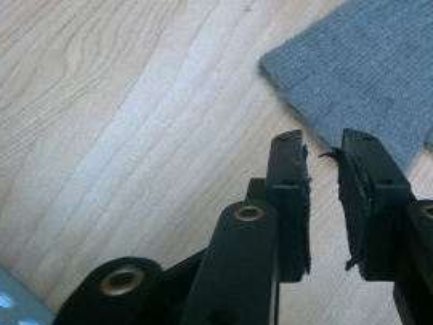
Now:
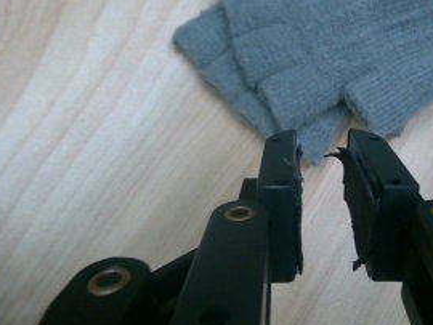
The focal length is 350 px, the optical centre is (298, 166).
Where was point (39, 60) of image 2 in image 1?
[138, 76]
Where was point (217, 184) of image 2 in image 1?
hidden
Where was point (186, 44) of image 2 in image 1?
[272, 68]
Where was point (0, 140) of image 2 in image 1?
[99, 147]
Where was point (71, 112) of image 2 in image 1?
[162, 126]
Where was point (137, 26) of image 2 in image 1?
[226, 51]
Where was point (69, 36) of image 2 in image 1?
[166, 56]
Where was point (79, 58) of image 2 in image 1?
[173, 77]
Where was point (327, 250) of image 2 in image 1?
hidden
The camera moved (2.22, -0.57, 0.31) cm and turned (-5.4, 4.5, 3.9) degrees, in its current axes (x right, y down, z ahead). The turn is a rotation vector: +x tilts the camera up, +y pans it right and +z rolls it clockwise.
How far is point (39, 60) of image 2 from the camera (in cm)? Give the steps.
In image 1: (138, 76)
Lens distortion: small
Corrected for the turn = (138, 76) rotated by (5.4, -4.5, -3.9) degrees = (91, 48)
Parallax in x = 91 - 39 = 52 px
Pixels from centre = 91 - 298 = -207 px
Depth = (focal length * move right - pixels from centre * move ahead) / parallax = (350 * 2.22 - (-207) * 0.31) / 52 = (777 - (-64.17)) / 52 = 841.17 / 52 = 16.2 cm
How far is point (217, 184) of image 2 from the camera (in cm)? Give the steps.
In image 1: hidden, so can't triangulate
Depth: about 16.0 cm
